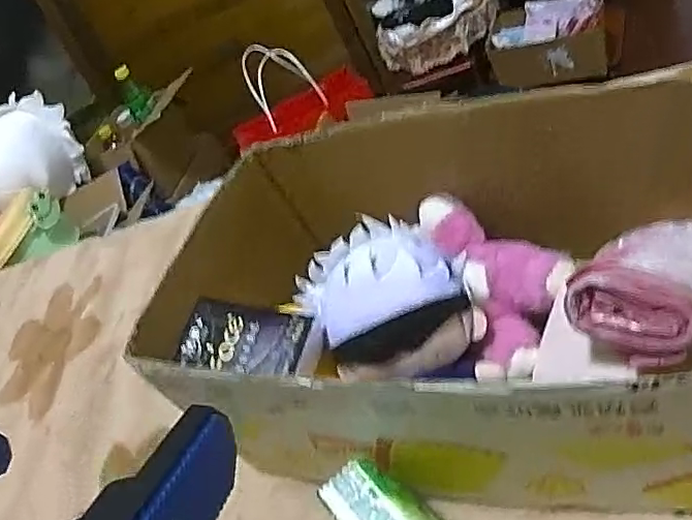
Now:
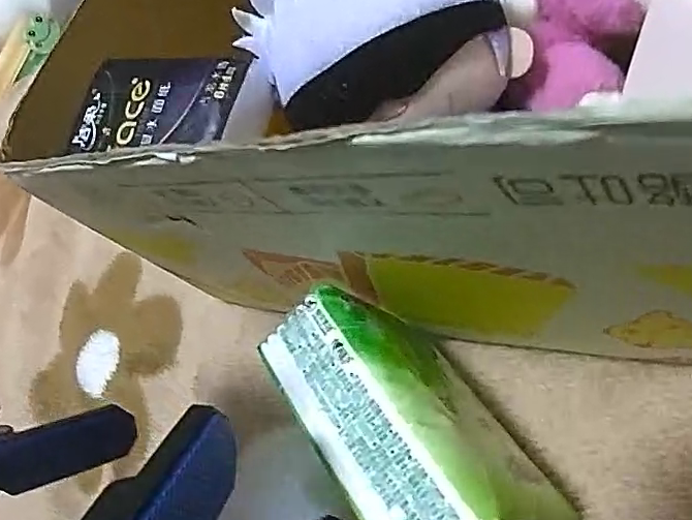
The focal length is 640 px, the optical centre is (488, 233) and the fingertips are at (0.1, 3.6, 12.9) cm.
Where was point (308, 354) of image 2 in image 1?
[352, 495]
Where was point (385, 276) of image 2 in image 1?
[399, 451]
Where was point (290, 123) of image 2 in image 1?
[336, 359]
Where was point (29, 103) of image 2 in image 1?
[149, 317]
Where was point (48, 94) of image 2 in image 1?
[161, 312]
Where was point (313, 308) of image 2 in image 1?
[354, 469]
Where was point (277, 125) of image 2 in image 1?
[327, 360]
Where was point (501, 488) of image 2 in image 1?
out of view
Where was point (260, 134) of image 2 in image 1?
[317, 364]
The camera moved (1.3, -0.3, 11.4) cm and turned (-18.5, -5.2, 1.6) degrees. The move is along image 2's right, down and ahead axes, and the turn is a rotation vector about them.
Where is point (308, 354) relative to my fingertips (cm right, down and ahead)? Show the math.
Same point in image 1: (352, 495)
Lens distortion: large, but it mostly cancels out here
Without the rotation = (352, 495) rotated by (18.5, 5.2, -1.6) degrees = (424, 276)
Shift in x = 424 − 308 = 116 px
Pixels from centre = 424 − 488 = -64 px
Depth = (focal length × move right − pixels from centre × move ahead) / shift = (640 × 1.3 − (-64) × 11.4) / 116 = (832 − (-729.6)) / 116 = 1561.6 / 116 = 13.5 cm
Right of the camera = (x − centre x) × depth / focal length = (308 − 488) × 13.5 / 640 = -3.8 cm
Down from the camera = (y − centre y) × depth / focal length = (354 − 233) × 13.5 / 640 = 2.6 cm
Offset = (right, down, depth) − fingertips = (-3.8, 2.6, 13.5) − (0.1, 3.6, 12.9) = (-3.9, -1.0, 0.6) cm
If I closed now, would that point be between the fingertips? maybe
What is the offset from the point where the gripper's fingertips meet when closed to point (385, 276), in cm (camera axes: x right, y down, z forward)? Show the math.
Same point in image 1: (399, 451)
Lens distortion: small
Without the rotation = (399, 451) rotated by (18.5, 5.2, -1.6) degrees = (464, 237)
Shift in x = 464 − 385 = 79 px
Pixels from centre = 464 − 488 = -24 px
Depth = (focal length × move right − pixels from centre × move ahead) / shift = (640 × 1.3 − (-24) × 11.4) / 79 = (832 − (-273.6)) / 79 = 1105.6 / 79 = 14.0 cm
Right of the camera = (x − centre x) × depth / focal length = (385 − 488) × 14.0 / 640 = -2.3 cm
Down from the camera = (y − centre y) × depth / focal length = (276 − 233) × 14.0 / 640 = 0.9 cm
Offset = (right, down, depth) − fingertips = (-2.3, 0.9, 14.0) − (0.1, 3.6, 12.9) = (-2.4, -2.7, 1.1) cm
If I closed now, would that point be between the fingertips? no
